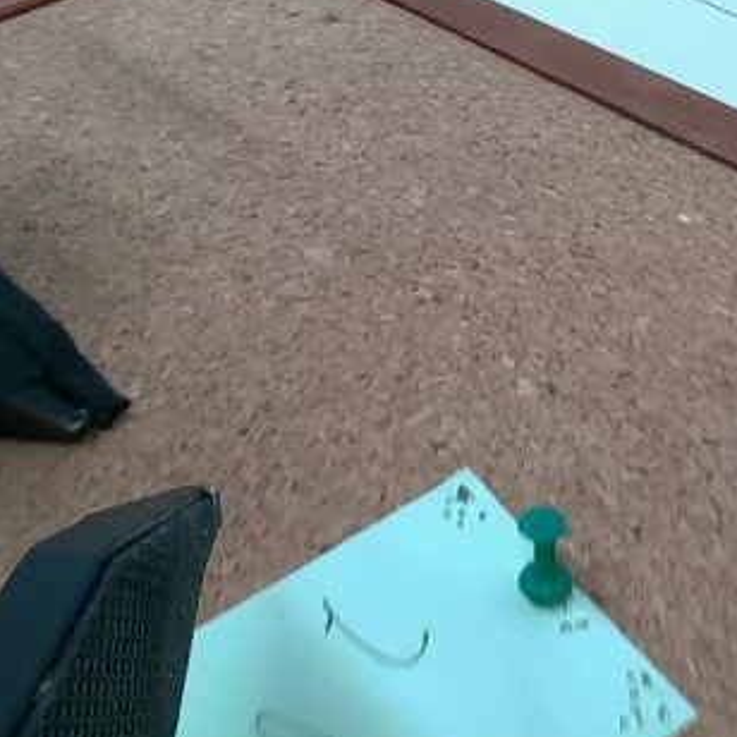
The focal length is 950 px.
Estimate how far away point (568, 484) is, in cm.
14.7
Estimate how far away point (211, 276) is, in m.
0.182
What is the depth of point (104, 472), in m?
0.150
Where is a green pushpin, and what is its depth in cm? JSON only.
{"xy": [546, 556], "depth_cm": 13.1}
